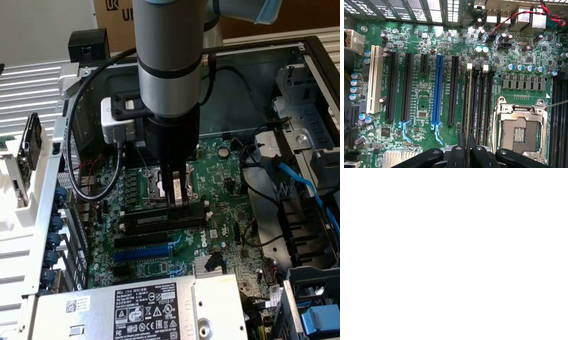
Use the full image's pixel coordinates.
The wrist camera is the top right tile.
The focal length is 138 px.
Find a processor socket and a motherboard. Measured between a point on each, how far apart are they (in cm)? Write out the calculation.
Processor socket: at (518, 135), depth ≈ 18.9 cm
Motherboard: at (419, 101), depth ≈ 18.8 cm
Difference in the image plane ≈ 14.4 cm
Depth difference = 18.9 − 18.8 = 0.1 cm
Distance = √(difference in the image plane² + depth difference²) = √(14.4² + 0.1²) = 14.4 cm
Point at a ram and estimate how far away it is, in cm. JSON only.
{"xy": [466, 105], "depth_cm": 18.9}
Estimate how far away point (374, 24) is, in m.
0.186
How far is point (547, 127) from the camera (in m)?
0.193
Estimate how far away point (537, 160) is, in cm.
18.8
